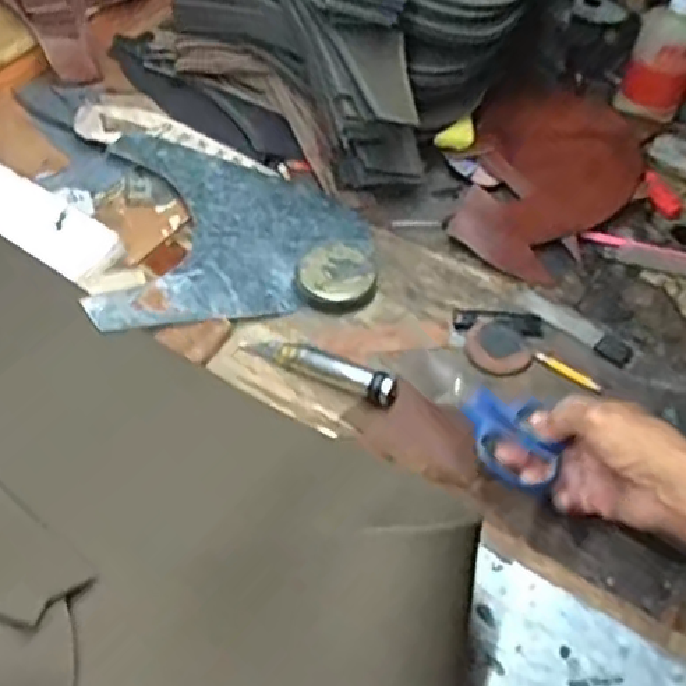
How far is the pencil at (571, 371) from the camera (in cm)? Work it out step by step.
Edges: (533, 353), (602, 392)
Real size across the line of sight ≈ 6.9 cm
Size in pixels = √((602 − 533)² + (392 − 353)²) = 79 px
Focal length ≈ 840 px
Depth = focal length × real size ÷ size in pixels = 840 × 6.9 ÷ 79 = 73.4 cm
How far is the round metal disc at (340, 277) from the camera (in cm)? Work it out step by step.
Edges: (293, 279), (377, 279)
Real size across the line of sight ≈ 8.1 cm
Size in pixels = 377 − 293 = 84 px
Depth = focal length × real size ÷ size in pixels = 840 × 8.1 ÷ 84 = 81.0 cm
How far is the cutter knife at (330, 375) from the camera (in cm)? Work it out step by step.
Edges: (244, 343), (391, 405)
Real size across the line of sight ≈ 14.2 cm
Size in pixels = √((391 − 244)² + (405 − 343)²) = 160 px
Depth = focal length × real size ÷ size in pixels = 840 × 14.2 ÷ 160 = 74.5 cm
